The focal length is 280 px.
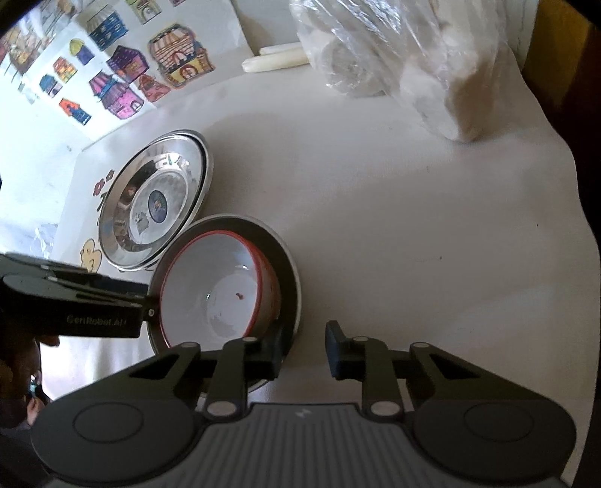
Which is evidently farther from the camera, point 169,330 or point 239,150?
point 239,150

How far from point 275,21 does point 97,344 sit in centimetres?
45.7

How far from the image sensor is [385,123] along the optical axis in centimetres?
23.3

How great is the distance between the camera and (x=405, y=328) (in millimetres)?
182

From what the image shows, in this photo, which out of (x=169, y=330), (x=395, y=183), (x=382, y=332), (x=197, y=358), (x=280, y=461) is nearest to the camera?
(x=280, y=461)

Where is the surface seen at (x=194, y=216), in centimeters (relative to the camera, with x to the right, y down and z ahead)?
(-9.4, -3.6, 22.7)

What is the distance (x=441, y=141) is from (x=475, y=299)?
140 mm

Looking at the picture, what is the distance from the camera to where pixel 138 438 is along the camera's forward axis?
0.040m

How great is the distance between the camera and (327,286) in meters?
0.207

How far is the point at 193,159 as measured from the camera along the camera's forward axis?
259 millimetres

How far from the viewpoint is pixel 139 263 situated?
231mm

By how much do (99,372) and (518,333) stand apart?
16.85 inches

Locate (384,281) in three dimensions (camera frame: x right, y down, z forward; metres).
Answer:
(0.059, 0.017, 0.196)

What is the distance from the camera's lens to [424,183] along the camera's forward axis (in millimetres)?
207

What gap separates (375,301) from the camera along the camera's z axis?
194 mm

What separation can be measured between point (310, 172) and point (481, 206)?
151 mm

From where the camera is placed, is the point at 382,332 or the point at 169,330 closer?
the point at 169,330

